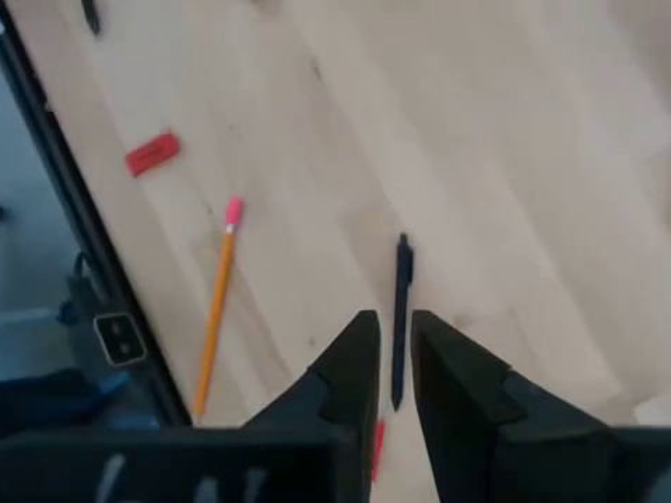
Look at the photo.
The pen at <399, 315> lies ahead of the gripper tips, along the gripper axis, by two hundred thirty-six millimetres.
